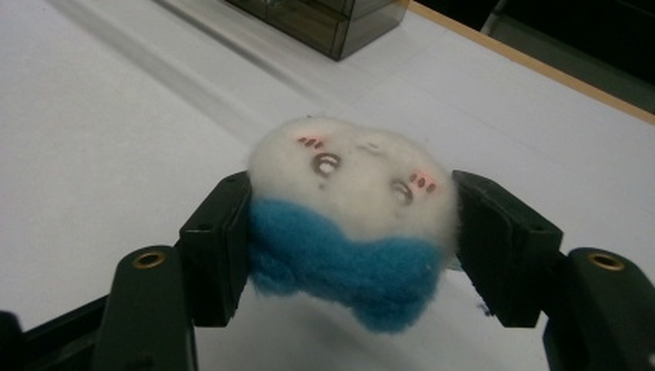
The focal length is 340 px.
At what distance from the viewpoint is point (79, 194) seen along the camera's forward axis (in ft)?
0.53

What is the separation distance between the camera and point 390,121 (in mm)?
251

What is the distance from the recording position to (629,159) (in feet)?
0.94

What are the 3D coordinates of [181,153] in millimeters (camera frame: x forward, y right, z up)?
(189, -82, 18)

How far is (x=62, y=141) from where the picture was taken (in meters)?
0.18

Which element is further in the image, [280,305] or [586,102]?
[586,102]

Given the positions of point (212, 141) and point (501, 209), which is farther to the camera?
point (212, 141)

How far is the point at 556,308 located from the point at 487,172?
0.610 ft

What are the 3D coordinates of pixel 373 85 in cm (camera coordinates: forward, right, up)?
(27.7, 3.8, 8.2)

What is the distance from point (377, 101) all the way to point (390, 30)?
0.424 ft

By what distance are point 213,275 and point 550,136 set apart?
31.0 centimetres

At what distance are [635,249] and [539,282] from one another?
0.22m

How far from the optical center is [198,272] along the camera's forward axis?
6.8 cm

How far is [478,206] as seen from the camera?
0.08 m

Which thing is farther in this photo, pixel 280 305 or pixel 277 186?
pixel 280 305

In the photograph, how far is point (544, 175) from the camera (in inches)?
9.79

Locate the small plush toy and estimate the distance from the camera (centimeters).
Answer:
[352, 209], 7.7 centimeters

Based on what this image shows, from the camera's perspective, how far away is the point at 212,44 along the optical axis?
0.27m
